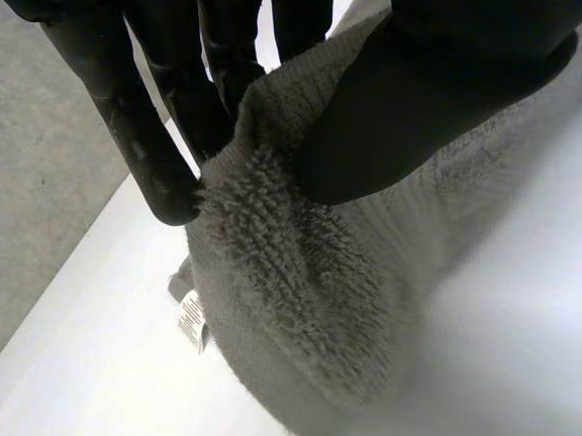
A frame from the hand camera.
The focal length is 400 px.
In this photo, of pixel (180, 312) and pixel (188, 390), the one closer to the camera is pixel (188, 390).
In this photo, of pixel (107, 284) and pixel (435, 344), the one closer to the camera is pixel (435, 344).
In this photo, of pixel (283, 431) and pixel (538, 385), the one closer to the camera is pixel (538, 385).
